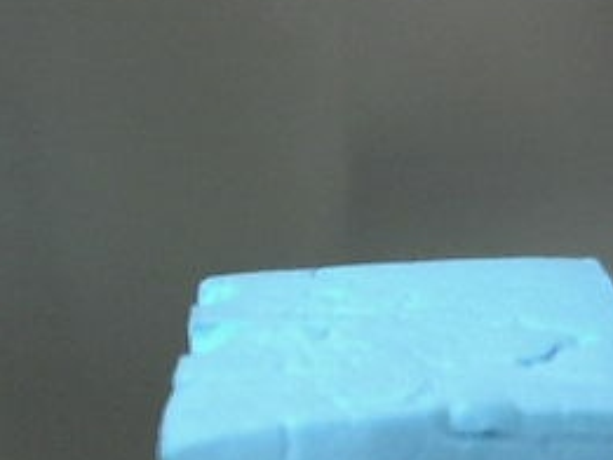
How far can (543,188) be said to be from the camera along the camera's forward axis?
0.26 meters

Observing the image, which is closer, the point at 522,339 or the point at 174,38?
the point at 522,339

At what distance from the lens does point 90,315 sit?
265mm

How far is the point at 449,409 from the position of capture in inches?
5.02

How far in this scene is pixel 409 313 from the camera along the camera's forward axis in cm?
15.0

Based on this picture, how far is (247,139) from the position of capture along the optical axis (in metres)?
0.26

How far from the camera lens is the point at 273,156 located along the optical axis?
0.26 meters

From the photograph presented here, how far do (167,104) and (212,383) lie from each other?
0.13m

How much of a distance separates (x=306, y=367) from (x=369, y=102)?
0.423 ft

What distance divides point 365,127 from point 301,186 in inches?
0.81

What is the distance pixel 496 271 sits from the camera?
16.1cm

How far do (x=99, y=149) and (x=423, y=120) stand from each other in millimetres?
76

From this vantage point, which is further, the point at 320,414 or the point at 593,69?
the point at 593,69

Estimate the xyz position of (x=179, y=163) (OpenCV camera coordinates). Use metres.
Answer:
(-0.030, -0.016, 0.259)

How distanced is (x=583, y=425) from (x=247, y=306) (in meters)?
0.05

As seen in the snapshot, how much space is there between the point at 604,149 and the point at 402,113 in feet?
0.16

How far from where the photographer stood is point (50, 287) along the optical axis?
264mm

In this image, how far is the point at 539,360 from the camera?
13.7 cm

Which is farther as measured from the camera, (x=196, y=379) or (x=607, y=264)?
(x=607, y=264)

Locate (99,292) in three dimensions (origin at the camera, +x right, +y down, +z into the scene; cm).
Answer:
(-4.9, 1.5, 26.4)

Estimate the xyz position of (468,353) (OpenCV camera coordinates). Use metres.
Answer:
(0.020, 0.016, 0.139)
